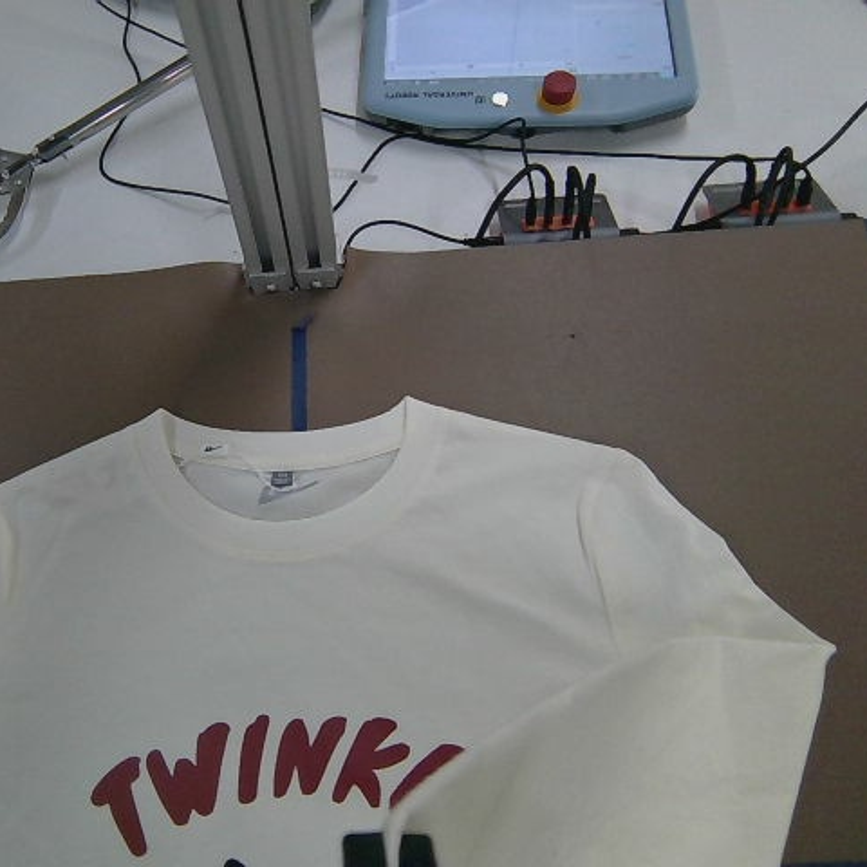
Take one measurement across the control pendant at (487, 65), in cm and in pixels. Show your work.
True size ≈ 30.1 cm
Edge pixels: (360, 65), (694, 65)
Apparent size = 694 − 360 = 334 px
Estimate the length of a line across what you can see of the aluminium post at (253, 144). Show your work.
True size ≈ 6.2 cm
Edge pixels: (215, 149), (322, 135)
Apparent size = √((322 − 215)² + (149 − 135)²) = 108 px
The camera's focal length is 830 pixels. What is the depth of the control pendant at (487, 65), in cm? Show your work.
Distance from the camera = focal length × true size ÷ apparent size = 830 × 30.1 ÷ 334 = 74.8 cm
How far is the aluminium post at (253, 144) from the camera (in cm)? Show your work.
Distance from the camera = focal length × true size ÷ apparent size = 830 × 6.2 ÷ 108 = 47.6 cm
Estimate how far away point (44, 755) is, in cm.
47.5
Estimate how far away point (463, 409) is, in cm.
54.6
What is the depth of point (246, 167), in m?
0.491
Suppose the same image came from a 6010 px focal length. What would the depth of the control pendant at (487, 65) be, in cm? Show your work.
Distance from the camera = focal length × true size ÷ apparent size = 6010 × 30.1 ÷ 334 = 541.6 cm
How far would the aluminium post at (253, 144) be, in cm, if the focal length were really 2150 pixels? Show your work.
Distance from the camera = focal length × true size ÷ apparent size = 2150 × 6.2 ÷ 108 = 123.4 cm
